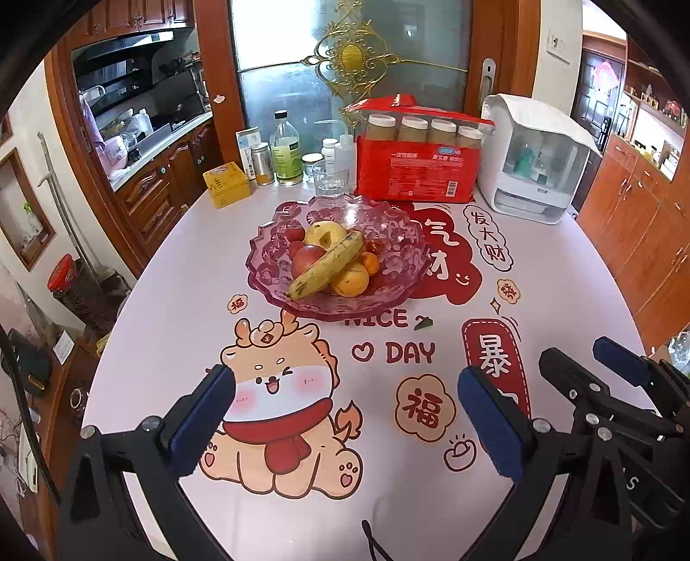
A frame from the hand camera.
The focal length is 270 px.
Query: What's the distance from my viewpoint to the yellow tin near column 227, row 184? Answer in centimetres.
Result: 58.7 cm
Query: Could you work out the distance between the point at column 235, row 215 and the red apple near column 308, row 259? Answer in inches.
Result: 12.5 in
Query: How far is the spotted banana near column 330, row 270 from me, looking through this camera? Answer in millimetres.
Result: 341 mm
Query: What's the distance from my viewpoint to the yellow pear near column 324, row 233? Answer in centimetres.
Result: 41.9 cm
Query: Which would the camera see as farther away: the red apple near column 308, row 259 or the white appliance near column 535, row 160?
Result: the white appliance
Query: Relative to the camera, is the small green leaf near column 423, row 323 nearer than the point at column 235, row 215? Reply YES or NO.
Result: YES
